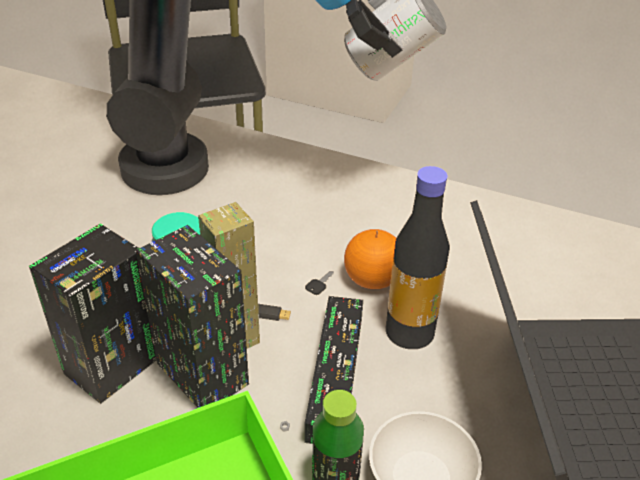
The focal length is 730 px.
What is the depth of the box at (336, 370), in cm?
76.7
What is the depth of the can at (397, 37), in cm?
89.1
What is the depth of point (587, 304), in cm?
93.1
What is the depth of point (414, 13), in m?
0.87
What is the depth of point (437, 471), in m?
0.74
